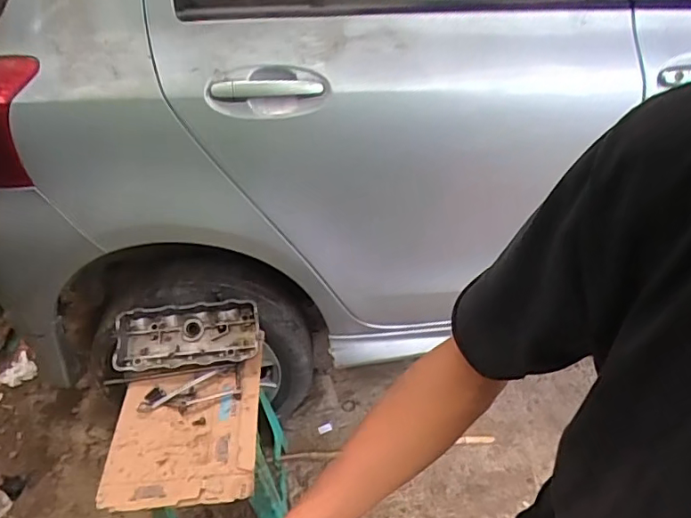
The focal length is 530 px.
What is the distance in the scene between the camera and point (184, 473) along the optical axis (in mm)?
994

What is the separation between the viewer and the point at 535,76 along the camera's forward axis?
1.115 meters

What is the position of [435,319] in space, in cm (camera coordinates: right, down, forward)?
(22.9, 15.4, 134.3)

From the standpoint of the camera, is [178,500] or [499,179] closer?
[178,500]

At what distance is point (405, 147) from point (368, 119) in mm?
129

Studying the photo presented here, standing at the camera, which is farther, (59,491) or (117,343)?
(59,491)

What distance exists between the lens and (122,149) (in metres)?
0.976

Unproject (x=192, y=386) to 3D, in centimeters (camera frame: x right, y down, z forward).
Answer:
(-32.8, 27.5, 114.1)

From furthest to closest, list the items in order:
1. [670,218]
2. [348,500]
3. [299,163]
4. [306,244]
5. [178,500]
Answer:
[306,244]
[299,163]
[178,500]
[348,500]
[670,218]

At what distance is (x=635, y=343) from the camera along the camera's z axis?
0.922ft

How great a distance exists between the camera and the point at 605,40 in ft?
3.466

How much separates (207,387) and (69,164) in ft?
1.723

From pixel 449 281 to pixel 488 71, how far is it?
55.7 cm

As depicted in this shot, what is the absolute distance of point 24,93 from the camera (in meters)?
1.075

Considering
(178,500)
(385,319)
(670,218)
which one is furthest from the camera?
(385,319)

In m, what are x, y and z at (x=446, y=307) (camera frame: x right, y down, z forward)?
(0.254, 0.122, 1.333)

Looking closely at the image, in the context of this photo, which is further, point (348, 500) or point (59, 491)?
point (59, 491)

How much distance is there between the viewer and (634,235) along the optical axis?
0.273 metres

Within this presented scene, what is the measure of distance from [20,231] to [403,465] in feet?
3.449

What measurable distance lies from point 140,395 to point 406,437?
86.3 cm

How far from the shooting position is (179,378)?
115.7 centimetres

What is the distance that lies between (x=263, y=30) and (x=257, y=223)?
37.9cm

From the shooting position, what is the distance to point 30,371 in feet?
5.453
